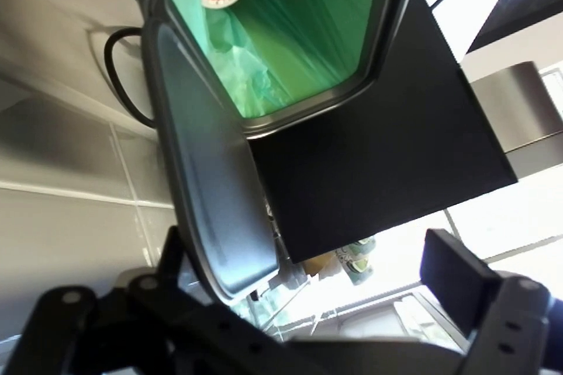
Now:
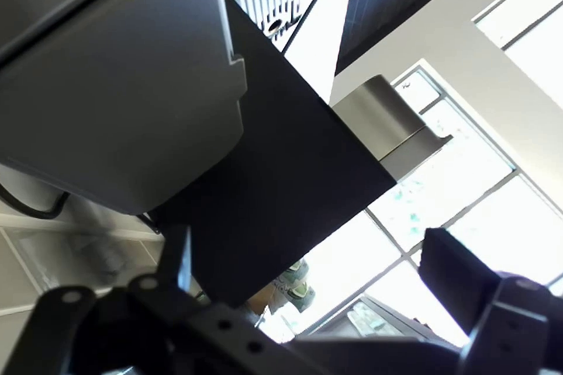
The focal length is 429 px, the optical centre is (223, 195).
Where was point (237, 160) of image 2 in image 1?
[349, 115]
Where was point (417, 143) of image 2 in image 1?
[550, 147]
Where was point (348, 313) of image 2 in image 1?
[395, 303]
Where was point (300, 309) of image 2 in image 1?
[354, 283]
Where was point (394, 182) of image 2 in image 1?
[514, 180]
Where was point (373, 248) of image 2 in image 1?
hidden
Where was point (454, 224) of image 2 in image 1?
[537, 249]
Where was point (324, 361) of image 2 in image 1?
on the gripper
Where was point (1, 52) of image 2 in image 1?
out of view
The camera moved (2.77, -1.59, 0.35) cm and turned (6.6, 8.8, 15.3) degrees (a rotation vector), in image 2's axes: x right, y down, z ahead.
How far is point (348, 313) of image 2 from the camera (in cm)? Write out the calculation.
Same point in image 1: (395, 303)
Lens distortion: small
With the camera's turn undone = (395, 303) rotated by (-6.6, -8.8, -15.3) degrees = (355, 309)
Parallax in x = 355 − 348 = 7 px, too small to triangulate
Depth by eye ≈ 148.2 cm
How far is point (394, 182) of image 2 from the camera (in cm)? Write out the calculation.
Same point in image 1: (514, 180)
Lens distortion: small
With the camera's turn undone = (514, 180) rotated by (-6.6, -8.8, -15.3) degrees = (419, 167)
Parallax in x = 419 − 394 = 25 px
Pixels from centre = 419 − 223 = 196 px
Depth = (focal length × move right − pixels from centre × move ahead) ÷ parallax = (429 × 2.77 − 196 × 0.35) ÷ 25 = (1188.33 − 68.6) ÷ 25 = 1119.73 ÷ 25 = 44.8 cm
